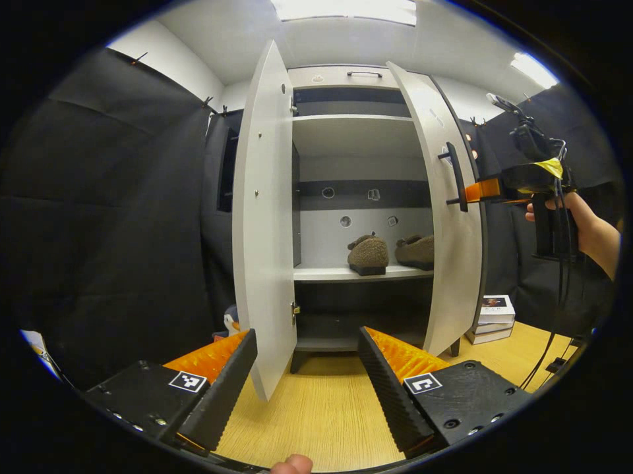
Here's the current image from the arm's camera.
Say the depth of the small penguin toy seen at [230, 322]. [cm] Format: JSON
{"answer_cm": 51.0}
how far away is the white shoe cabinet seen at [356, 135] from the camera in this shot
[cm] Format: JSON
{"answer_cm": 59.7}
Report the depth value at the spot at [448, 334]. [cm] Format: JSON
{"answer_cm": 31.7}
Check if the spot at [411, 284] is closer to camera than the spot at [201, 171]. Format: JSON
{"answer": true}
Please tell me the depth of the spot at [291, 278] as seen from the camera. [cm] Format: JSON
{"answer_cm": 48.5}
